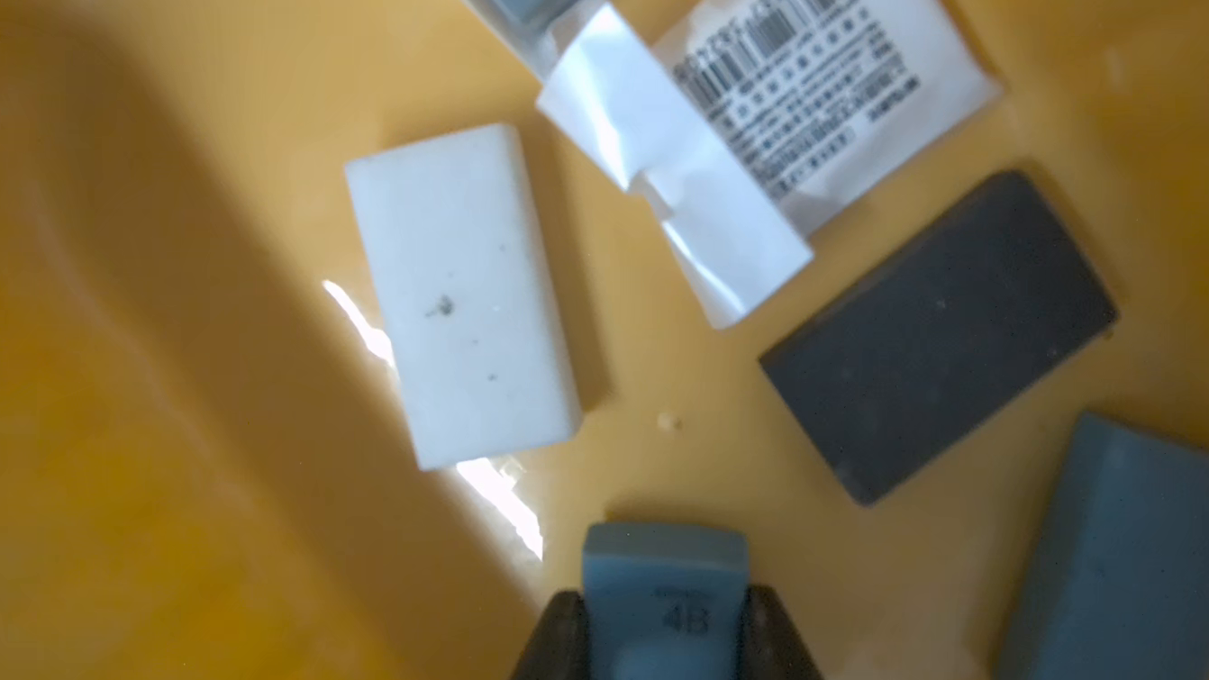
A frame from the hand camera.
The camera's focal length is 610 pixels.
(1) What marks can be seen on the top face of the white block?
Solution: A few small dark specks
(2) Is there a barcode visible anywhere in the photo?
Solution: Yes, there is.
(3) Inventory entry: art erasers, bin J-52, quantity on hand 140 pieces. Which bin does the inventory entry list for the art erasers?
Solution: The entry lists the art erasers in bin J-52.
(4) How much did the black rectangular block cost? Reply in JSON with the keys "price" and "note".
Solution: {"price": null, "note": "The photo can't show what it cost."}
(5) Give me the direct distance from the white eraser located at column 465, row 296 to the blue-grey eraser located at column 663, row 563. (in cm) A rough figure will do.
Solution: About 5 centimetres, straight-line.
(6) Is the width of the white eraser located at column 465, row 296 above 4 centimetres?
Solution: no
